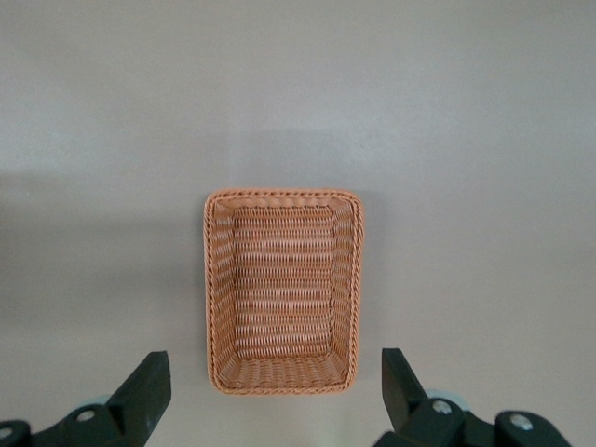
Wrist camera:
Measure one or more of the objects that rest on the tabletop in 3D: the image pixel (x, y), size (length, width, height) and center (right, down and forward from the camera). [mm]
brown wicker basket: [282, 267]; [335, 239, 62]; [-23, 113, 590] mm

